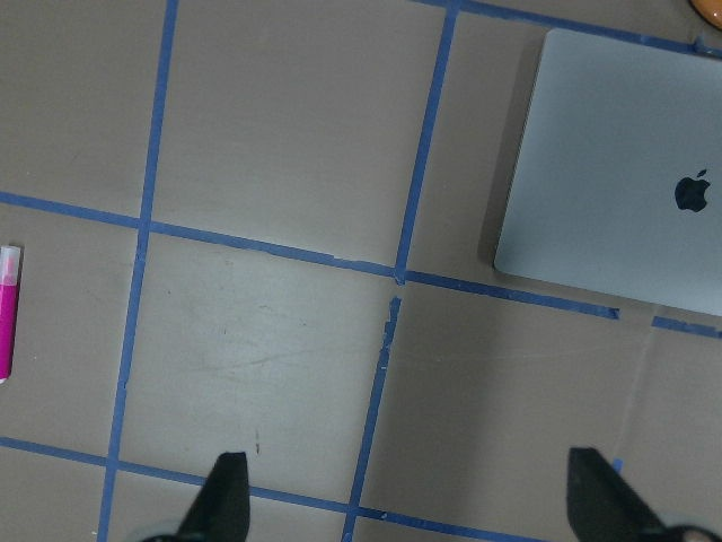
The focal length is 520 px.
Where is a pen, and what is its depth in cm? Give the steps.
Position in the image: (8, 253)
Opposite edges: (10, 246), (10, 373)
Apparent size = 373 − 246 = 127 px
Physical size ≈ 12.5 cm
Depth = focal length × physical size ÷ apparent size = 520 × 12.5 ÷ 127 = 51.2 cm
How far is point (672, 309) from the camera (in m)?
0.485
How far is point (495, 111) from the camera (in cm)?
46.5
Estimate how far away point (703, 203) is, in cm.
46.6
